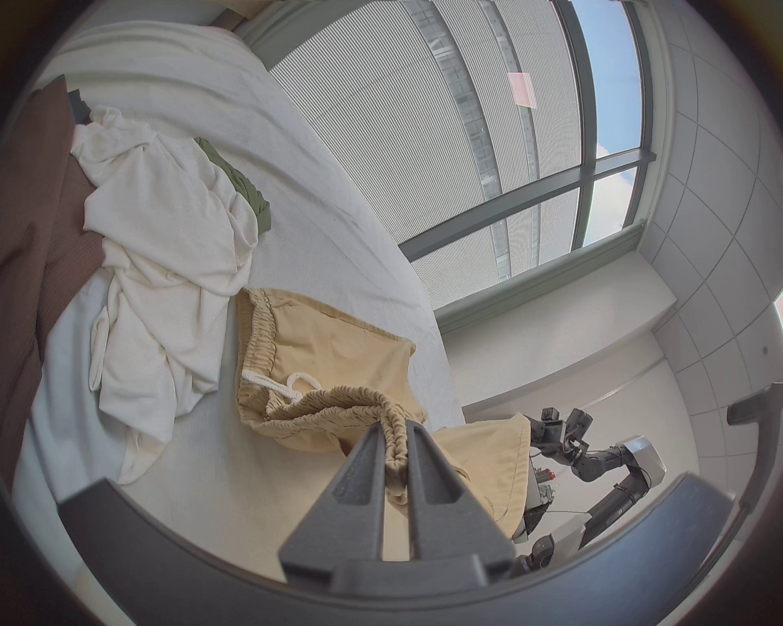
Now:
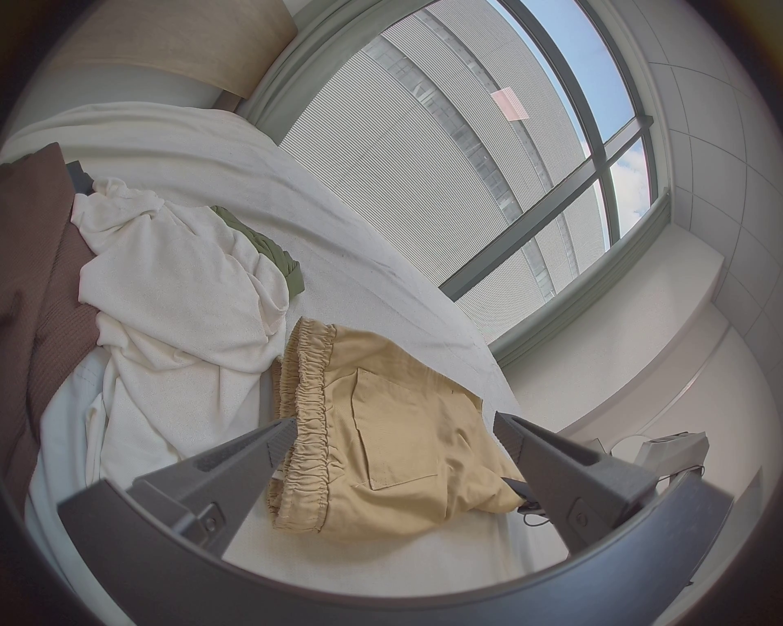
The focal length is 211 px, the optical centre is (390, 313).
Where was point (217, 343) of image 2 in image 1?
[201, 269]
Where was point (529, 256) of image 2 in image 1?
[496, 237]
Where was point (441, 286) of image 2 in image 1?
[401, 244]
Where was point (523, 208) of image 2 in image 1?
[503, 189]
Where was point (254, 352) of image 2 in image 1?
[227, 279]
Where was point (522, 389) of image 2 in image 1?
[456, 355]
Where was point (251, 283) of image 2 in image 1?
[228, 220]
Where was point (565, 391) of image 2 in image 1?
[495, 365]
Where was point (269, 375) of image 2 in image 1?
[235, 301]
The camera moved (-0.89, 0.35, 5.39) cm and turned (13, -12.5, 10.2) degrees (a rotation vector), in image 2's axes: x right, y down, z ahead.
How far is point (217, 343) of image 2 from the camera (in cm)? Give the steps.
Match in image 1: (201, 269)
Lens distortion: too large to triangulate
Depth by eye ≈ 11.8 cm
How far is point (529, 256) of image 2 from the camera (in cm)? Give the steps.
Match in image 1: (496, 237)
Lens distortion: too large to triangulate
Depth by eye ≈ 131.6 cm
